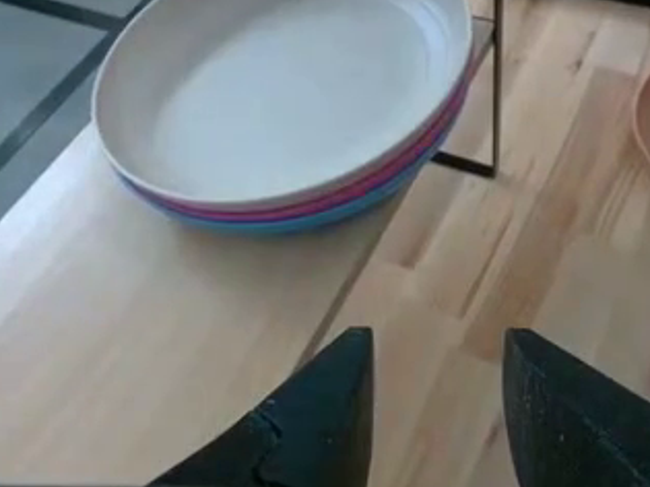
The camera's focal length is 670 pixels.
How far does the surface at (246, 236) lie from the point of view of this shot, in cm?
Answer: around 34.2 centimeters
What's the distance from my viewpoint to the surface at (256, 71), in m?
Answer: around 0.376 meters
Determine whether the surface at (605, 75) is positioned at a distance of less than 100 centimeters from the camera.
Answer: yes
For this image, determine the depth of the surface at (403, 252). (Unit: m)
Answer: around 0.493 meters
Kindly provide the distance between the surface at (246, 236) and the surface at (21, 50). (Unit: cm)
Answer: around 214.8 centimeters
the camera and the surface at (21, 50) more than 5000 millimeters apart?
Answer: no
